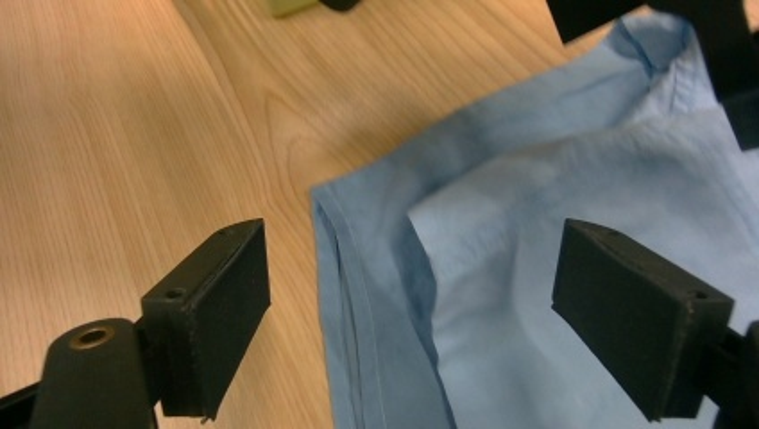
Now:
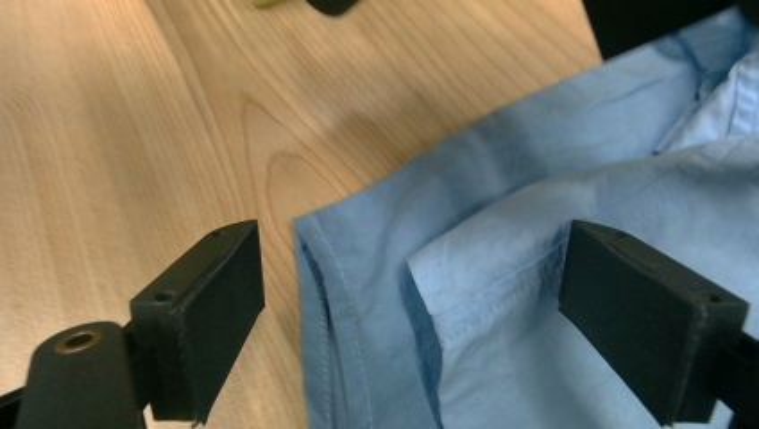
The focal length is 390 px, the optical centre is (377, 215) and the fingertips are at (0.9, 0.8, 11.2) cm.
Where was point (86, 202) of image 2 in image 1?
[140, 178]
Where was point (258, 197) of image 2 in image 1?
[281, 173]
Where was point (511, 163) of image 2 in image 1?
[487, 142]
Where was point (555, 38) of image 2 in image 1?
[529, 41]
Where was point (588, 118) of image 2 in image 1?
[554, 107]
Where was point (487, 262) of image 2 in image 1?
[476, 212]
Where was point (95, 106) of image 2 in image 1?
[142, 100]
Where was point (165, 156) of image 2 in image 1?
[202, 140]
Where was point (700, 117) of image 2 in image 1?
[647, 99]
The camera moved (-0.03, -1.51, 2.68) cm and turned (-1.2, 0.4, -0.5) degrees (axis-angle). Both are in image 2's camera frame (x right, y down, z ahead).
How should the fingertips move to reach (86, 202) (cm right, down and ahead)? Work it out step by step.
Match in image 1: (140, 178)
Lens distortion: small
Without the rotation = (140, 178) rotated by (1.2, -0.4, 0.5) degrees = (136, 167)
Shift in x = 136 - 86 = 50 px
Pixels from centre = 136 - 377 = -241 px
Depth = (focal length * move right - pixels from centre * move ahead) / shift = (390 * (-0.03) - (-241) * 2.68) / 50 = (-11.7 - (-645.88)) / 50 = 634.18 / 50 = 12.7 cm
Right of the camera = (x - centre x) * depth / focal length = (86 - 377) * 12.7 / 390 = -9.5 cm
Down from the camera = (y - centre y) * depth / focal length = (202 - 215) * 12.7 / 390 = -0.4 cm
Offset = (right, down, depth) - fingertips = (-9.5, -0.4, 12.7) - (0.9, 0.8, 11.2) = (-10.4, -1.2, 1.5) cm
Between the fingers? no
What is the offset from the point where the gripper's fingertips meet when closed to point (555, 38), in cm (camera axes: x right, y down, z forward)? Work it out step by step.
Match in image 1: (529, 41)
Lens distortion: small
Without the rotation = (529, 41) rotated by (1.2, -0.4, 0.5) degrees = (529, 33)
Shift in x = 529 - 555 = -26 px
Pixels from centre = 529 - 377 = 152 px
Depth = (focal length * move right - pixels from centre * move ahead) / shift = (390 * (-0.03) - 152 * 2.68) / (-26) = (-11.7 - 407.36) / (-26) = -419.06 / (-26) = 16.1 cm
Right of the camera = (x - centre x) * depth / focal length = (555 - 377) * 16.1 / 390 = 7.3 cm
Down from the camera = (y - centre y) * depth / focal length = (38 - 215) * 16.1 / 390 = -7.3 cm
Offset = (right, down, depth) - fingertips = (7.3, -7.3, 16.1) - (0.9, 0.8, 11.2) = (6.4, -8.1, 4.9) cm
Between the fingers? no
